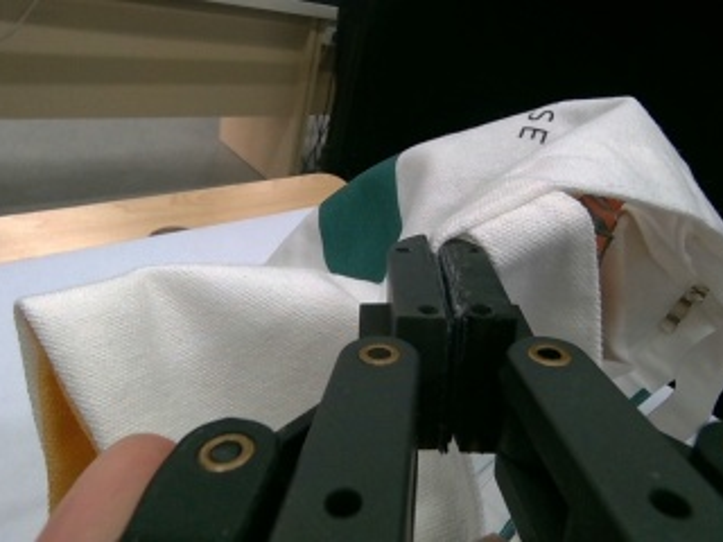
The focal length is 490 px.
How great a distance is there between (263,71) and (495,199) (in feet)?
5.58

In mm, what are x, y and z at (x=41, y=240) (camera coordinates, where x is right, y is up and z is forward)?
(-261, 25, 411)

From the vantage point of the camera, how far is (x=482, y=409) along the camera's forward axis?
0.09 meters

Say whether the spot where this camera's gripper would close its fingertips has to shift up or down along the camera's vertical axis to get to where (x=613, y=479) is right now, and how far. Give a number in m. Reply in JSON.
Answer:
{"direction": "down", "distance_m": 0.021}

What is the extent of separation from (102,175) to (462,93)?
134.3cm

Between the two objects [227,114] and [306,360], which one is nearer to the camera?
[306,360]

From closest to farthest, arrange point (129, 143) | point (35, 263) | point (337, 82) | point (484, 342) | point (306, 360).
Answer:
point (484, 342) < point (306, 360) < point (35, 263) < point (337, 82) < point (129, 143)

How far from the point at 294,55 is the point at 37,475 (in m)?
1.70

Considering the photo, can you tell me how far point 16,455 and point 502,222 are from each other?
0.26 metres

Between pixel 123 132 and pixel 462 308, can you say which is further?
pixel 123 132

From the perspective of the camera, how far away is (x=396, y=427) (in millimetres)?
61

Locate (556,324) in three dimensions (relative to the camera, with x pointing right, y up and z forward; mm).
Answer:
(61, -17, 150)

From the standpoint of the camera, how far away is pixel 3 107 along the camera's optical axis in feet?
4.16

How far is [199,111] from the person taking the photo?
1.61 metres

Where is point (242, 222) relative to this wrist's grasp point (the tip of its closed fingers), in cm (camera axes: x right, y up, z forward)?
(-12.6, 4.8, 35.8)

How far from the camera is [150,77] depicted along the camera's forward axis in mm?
1453

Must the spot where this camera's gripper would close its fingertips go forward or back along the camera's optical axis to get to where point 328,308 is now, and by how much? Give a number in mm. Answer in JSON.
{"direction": "forward", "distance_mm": 28}

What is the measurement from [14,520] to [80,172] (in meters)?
1.88

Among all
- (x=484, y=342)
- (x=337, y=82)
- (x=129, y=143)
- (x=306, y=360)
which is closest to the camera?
(x=484, y=342)

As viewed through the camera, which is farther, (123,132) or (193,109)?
(123,132)

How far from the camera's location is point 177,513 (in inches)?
2.09

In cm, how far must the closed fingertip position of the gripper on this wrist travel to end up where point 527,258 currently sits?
4.0

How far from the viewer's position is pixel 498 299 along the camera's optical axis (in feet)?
0.29

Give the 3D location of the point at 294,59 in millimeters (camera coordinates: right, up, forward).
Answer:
(-231, 739, 1723)

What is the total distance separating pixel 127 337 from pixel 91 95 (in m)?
1.53

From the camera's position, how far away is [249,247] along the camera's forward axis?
43.5 cm

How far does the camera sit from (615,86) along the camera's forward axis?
1.02 meters
